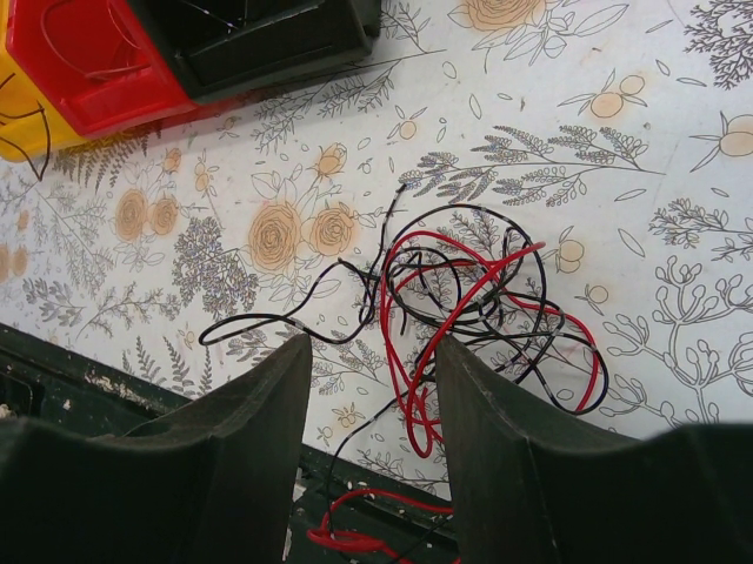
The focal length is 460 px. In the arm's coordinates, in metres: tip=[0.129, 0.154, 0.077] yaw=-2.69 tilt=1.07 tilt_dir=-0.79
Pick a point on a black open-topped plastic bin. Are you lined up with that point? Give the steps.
Black open-topped plastic bin: pixel (226, 47)
Going straight down, the gripper lands at: (452, 344)
Error right in the picture ≈ -0.103 m
Error up in the picture ≈ 0.152 m
Picture right, in the arm's axes = (cos(yaw), sin(yaw)) = (cos(-2.69), sin(-2.69)) = (-0.900, -0.436)
Picture up, in the arm's axes = (-sin(yaw), cos(yaw)) = (0.436, -0.900)
Move = error right × picture right + error up × picture up = -0.103 × (-0.900, -0.436) + 0.152 × (0.436, -0.900) = (0.159, -0.092) m
Target = tip + move = (0.129, 0.154) + (0.159, -0.092) = (0.288, 0.062) m
Length of the move = √(0.159² + (-0.092)²) = 0.184 m
Lined up (within 0.02 m)? 0.184 ≥ 0.02, so no
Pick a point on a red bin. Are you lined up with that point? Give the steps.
Red bin: pixel (87, 53)
Going straight down, the gripper lands at: (452, 344)
Error right in the picture ≈ -0.252 m
Error up in the picture ≈ 0.202 m
Picture right, in the arm's axes = (cos(yaw), sin(yaw)) = (cos(-2.69), sin(-2.69)) = (-0.900, -0.436)
Picture up, in the arm's axes = (-sin(yaw), cos(yaw)) = (0.436, -0.900)
Move = error right × picture right + error up × picture up = -0.252 × (-0.900, -0.436) + 0.202 × (0.436, -0.900) = (0.315, -0.072) m
Target = tip + move = (0.129, 0.154) + (0.315, -0.072) = (0.444, 0.082) m
Length of the move = √(0.315² + (-0.072)²) = 0.323 m
Lined up (within 0.02 m)? 0.323 ≥ 0.02, so no
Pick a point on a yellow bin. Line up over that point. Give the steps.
Yellow bin: pixel (32, 128)
Going straight down, the gripper lands at: (452, 344)
Error right in the picture ≈ -0.313 m
Error up in the picture ≈ 0.159 m
Picture right, in the arm's axes = (cos(yaw), sin(yaw)) = (cos(-2.69), sin(-2.69)) = (-0.900, -0.436)
Picture up, in the arm's axes = (-sin(yaw), cos(yaw)) = (0.436, -0.900)
Move = error right × picture right + error up × picture up = -0.313 × (-0.900, -0.436) + 0.159 × (0.436, -0.900) = (0.351, -0.007) m
Target = tip + move = (0.129, 0.154) + (0.351, -0.007) = (0.480, 0.147) m
Length of the move = √(0.351² + (-0.007)²) = 0.351 m
Lined up already (within 0.02 m)? 0.351 ≥ 0.02, so no
